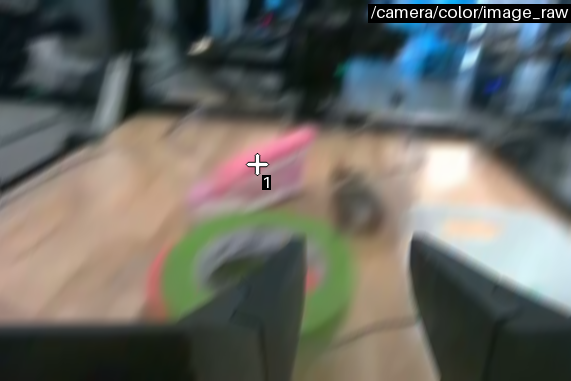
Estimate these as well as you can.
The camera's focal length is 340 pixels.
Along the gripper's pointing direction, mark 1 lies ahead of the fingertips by 27.9 cm.
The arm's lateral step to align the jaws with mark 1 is 9.2 cm to the left.
